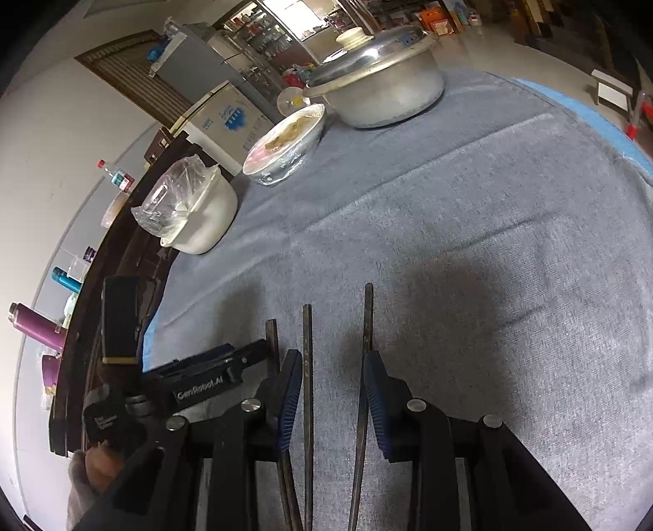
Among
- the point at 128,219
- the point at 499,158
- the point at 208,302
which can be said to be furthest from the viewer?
the point at 128,219

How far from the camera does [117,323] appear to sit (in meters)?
0.114

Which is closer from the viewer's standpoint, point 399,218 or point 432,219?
point 432,219

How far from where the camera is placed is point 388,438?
65mm

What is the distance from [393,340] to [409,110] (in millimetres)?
285

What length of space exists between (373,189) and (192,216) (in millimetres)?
285

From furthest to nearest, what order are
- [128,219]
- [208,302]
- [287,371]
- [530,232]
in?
[128,219]
[208,302]
[530,232]
[287,371]

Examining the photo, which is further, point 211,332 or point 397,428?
point 211,332

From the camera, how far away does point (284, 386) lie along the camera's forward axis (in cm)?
8.9

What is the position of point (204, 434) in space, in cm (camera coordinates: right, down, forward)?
(-4.1, 5.4, 6.3)

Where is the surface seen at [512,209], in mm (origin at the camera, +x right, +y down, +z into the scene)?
(147, -49, 160)

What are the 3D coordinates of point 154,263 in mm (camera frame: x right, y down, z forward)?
(-431, -16, 536)

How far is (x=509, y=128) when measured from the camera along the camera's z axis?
0.194 metres

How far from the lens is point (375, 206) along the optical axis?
246 millimetres

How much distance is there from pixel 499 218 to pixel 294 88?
98.38 inches

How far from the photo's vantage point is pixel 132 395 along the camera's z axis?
10.5 centimetres

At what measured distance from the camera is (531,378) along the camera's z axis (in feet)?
0.337

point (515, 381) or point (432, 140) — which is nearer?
point (515, 381)

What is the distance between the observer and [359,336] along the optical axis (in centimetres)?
18.7

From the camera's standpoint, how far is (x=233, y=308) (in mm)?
301

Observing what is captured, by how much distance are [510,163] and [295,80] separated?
4.038 m

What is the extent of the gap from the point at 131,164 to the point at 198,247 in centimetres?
180.6

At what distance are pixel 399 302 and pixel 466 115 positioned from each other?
0.824 ft
